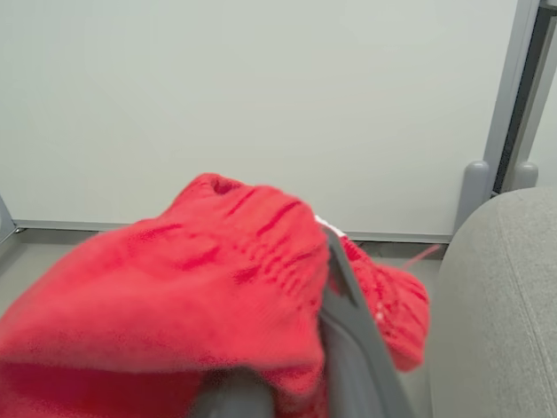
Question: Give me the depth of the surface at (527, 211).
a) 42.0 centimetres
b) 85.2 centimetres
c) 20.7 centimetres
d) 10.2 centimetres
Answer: a)

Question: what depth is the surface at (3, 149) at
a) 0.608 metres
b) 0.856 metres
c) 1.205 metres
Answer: b)

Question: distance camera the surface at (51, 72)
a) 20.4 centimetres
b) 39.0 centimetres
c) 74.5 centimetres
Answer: c)

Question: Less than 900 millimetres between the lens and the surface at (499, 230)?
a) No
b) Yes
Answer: b)

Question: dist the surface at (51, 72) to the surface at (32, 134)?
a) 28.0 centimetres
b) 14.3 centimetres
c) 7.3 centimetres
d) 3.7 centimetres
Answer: b)

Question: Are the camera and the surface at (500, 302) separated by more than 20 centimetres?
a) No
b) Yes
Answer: b)

